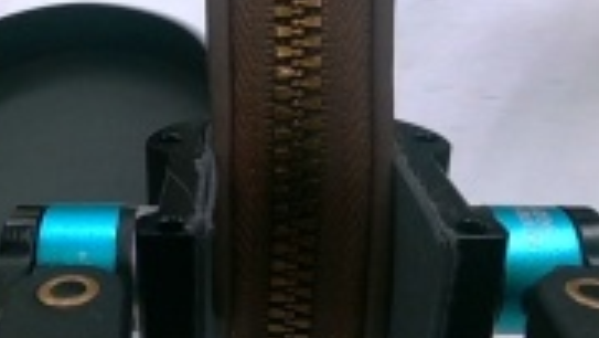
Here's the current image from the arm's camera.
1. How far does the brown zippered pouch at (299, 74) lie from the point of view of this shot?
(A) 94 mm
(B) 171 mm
(A) 94 mm
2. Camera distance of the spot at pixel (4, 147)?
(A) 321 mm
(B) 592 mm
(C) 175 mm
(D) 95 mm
(A) 321 mm
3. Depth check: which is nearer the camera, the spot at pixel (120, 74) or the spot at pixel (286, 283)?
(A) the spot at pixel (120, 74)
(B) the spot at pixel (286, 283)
(B) the spot at pixel (286, 283)
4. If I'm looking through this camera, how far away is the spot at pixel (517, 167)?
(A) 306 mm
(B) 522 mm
(A) 306 mm
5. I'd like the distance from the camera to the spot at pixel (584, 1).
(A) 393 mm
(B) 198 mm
(A) 393 mm
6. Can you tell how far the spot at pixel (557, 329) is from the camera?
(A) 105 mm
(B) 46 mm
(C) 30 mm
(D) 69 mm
(D) 69 mm
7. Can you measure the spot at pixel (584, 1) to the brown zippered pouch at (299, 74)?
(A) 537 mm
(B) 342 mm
(B) 342 mm
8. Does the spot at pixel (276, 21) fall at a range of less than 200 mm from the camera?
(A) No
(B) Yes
(B) Yes
